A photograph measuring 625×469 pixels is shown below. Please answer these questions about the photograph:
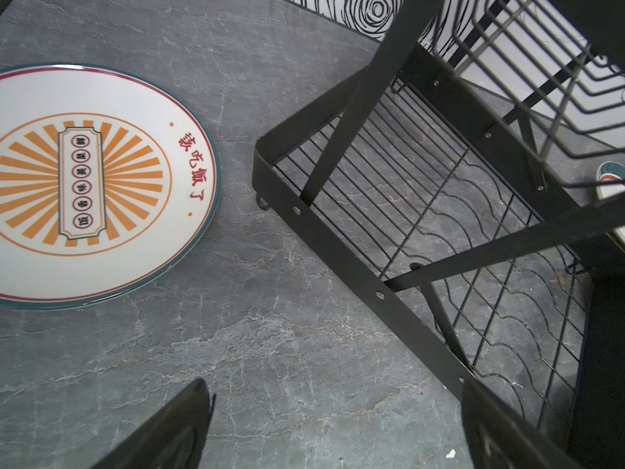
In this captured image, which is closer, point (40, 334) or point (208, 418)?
point (208, 418)

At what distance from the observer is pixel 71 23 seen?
0.982ft

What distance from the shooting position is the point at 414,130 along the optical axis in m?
0.37

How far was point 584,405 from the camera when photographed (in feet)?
0.85

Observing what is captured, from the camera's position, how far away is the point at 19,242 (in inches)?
8.70

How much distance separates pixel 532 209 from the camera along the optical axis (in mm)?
354

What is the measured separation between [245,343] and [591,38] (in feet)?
0.83

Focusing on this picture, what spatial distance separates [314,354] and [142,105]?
273 millimetres

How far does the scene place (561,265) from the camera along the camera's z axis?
0.34 metres

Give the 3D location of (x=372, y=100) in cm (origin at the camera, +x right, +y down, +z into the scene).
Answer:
(2.8, -5.8, 12.3)

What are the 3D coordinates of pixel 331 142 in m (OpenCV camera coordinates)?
(0.012, -0.050, 0.157)

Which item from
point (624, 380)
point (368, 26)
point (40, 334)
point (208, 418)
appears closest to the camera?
point (208, 418)

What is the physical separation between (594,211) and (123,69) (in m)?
0.39

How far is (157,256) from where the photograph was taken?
0.748ft

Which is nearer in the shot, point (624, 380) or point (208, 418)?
point (208, 418)

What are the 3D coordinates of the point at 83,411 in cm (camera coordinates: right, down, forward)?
(-15.4, 11.2, 19.9)

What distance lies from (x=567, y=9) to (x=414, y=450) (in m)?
0.30

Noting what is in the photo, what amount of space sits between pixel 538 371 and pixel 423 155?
27.5cm

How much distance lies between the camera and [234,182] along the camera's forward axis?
284 millimetres

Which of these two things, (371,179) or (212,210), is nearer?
(212,210)

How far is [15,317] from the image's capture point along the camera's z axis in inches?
8.23

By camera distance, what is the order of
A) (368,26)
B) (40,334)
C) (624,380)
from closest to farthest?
(40,334), (624,380), (368,26)

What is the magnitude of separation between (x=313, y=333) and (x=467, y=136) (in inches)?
12.65
